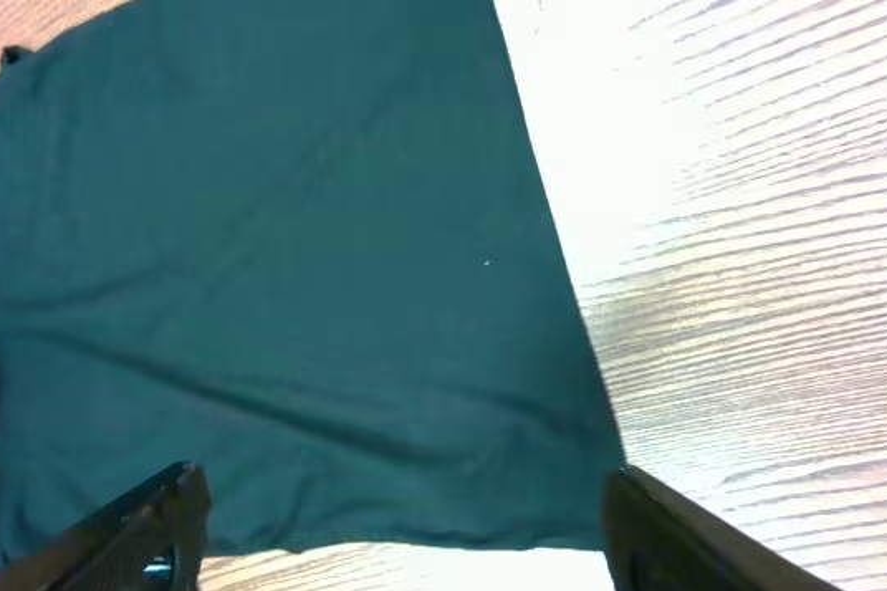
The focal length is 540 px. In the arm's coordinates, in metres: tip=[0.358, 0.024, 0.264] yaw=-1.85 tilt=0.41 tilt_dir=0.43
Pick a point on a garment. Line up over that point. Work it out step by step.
Garment: pixel (217, 229)
Going straight down, the gripper lands at: (517, 302)
Error right in the image ≈ -0.231 m
Error up in the image ≈ 0.046 m
Image right, in the arm's axes = (cos(yaw), sin(yaw)) = (cos(-1.85), sin(-1.85)) = (-0.276, -0.961)
Image up, in the arm's axes = (-sin(yaw), cos(yaw)) = (0.961, -0.276)
Move = error right × image right + error up × image up = -0.231 × (-0.276, -0.961) + 0.046 × (0.961, -0.276) = (0.108, 0.209) m
Target = tip + move = (0.358, 0.024) + (0.108, 0.209) = (0.466, 0.233) m
Length of the move = √(0.108² + 0.209²) = 0.235 m
Lined up already (within 0.02 m)? 0.235 ≥ 0.02, so no
